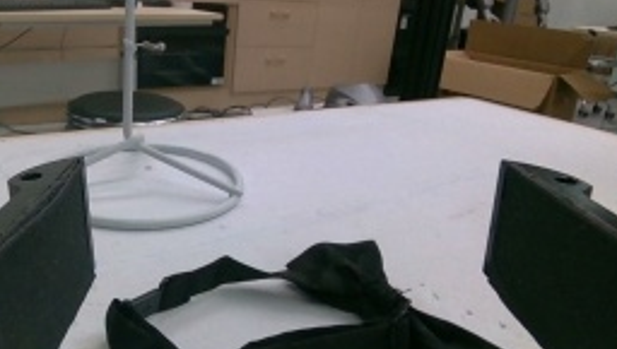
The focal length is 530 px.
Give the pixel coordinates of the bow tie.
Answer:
(307, 328)

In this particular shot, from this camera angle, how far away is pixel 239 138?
452 mm

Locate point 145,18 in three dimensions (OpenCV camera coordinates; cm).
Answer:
(-50.2, -48.4, 155.3)

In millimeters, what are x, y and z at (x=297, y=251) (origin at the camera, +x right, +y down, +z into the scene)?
(-7, 41, 280)

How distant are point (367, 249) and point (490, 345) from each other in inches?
2.88

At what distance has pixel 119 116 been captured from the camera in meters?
1.252

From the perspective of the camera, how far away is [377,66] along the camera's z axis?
13.071 ft

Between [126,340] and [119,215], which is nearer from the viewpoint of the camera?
[126,340]

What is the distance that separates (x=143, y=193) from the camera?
32.0 centimetres

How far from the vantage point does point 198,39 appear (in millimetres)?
2887

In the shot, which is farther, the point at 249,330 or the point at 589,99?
the point at 589,99

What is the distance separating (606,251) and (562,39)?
2451 mm

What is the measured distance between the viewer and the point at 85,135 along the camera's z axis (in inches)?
16.23

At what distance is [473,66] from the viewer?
2.246 m

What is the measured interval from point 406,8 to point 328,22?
75.7 centimetres

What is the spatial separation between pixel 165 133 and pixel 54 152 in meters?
0.100

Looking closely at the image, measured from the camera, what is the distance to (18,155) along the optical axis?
0.351 meters

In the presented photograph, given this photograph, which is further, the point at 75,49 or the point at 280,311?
the point at 75,49
